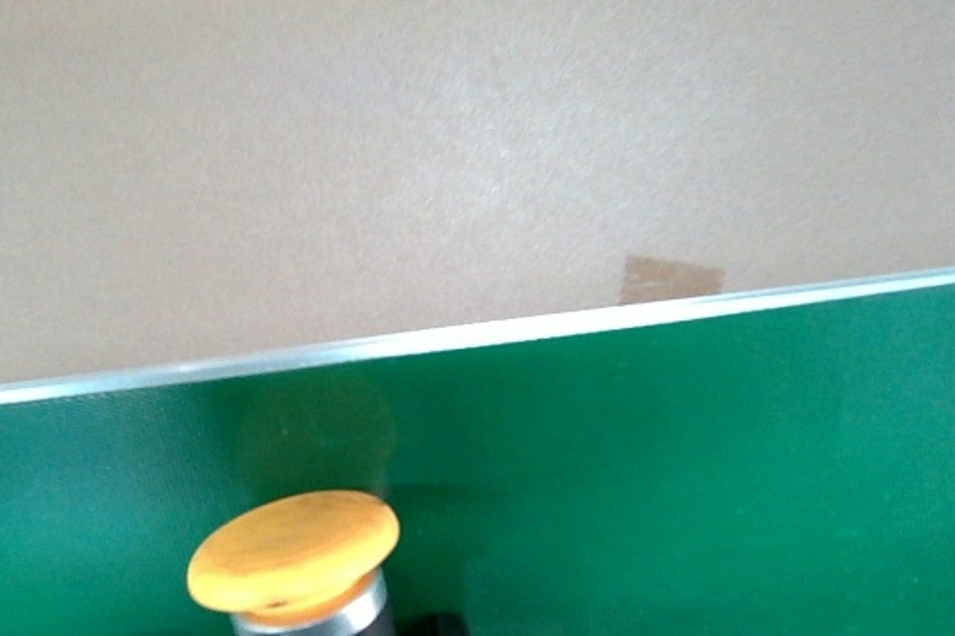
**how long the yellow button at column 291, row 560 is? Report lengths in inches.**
approximately 1.5 inches

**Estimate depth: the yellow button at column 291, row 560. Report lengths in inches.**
approximately 4.7 inches

